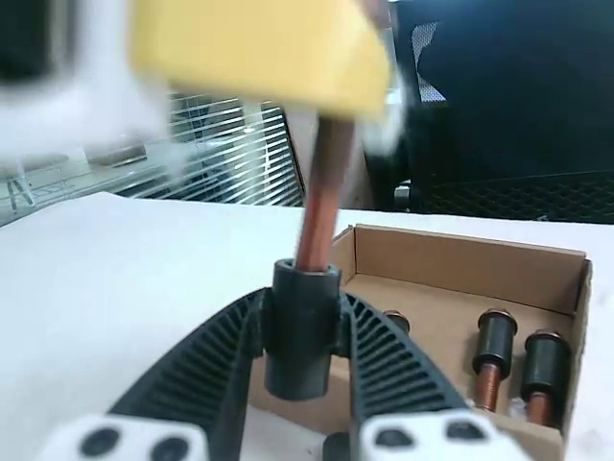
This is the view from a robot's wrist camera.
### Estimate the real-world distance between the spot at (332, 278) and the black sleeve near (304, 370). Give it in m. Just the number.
0.028

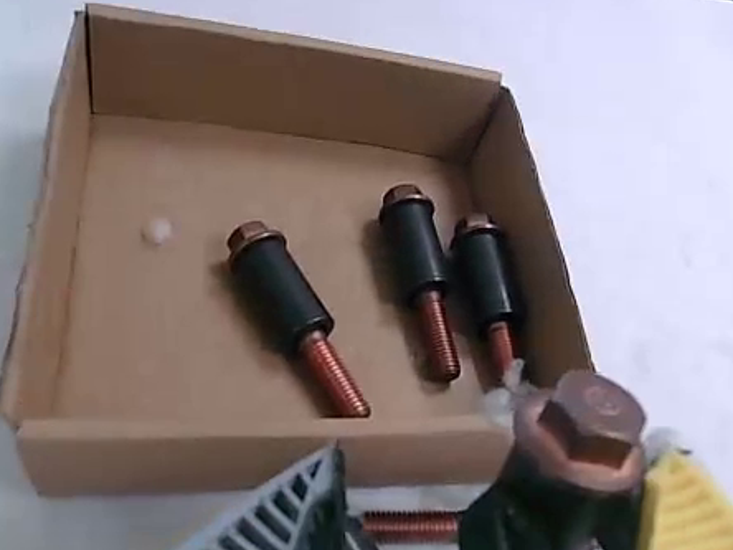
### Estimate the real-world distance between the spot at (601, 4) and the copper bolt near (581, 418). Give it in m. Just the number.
0.314

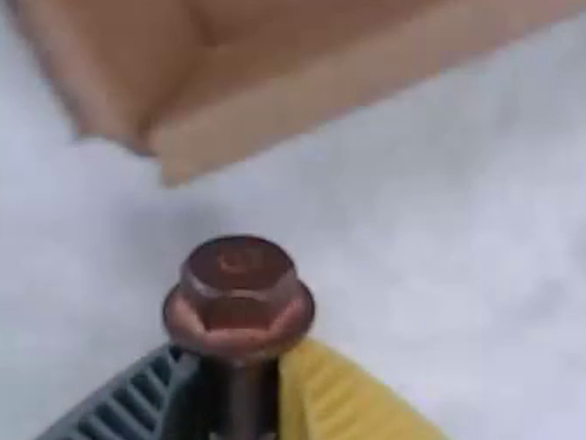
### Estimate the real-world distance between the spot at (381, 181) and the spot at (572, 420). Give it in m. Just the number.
0.061

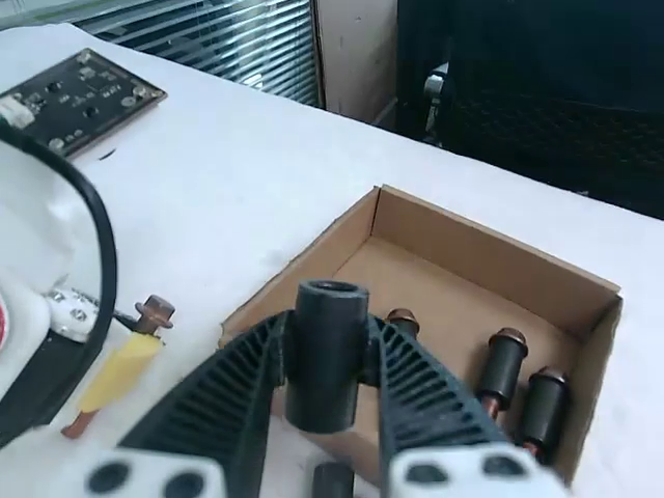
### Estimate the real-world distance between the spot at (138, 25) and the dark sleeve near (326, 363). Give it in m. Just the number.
0.819

